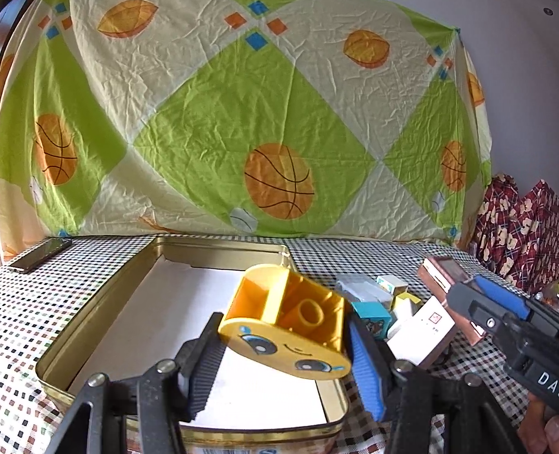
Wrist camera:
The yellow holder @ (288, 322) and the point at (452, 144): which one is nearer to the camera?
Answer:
the yellow holder @ (288, 322)
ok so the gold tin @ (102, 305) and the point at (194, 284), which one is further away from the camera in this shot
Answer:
the point at (194, 284)
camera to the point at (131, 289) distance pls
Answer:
approximately 24.9 cm
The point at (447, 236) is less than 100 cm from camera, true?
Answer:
yes
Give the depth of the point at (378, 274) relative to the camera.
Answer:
approximately 42.4 cm
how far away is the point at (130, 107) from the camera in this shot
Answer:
approximately 39.2 cm
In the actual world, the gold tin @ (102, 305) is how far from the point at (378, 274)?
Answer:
approximately 42.4 cm
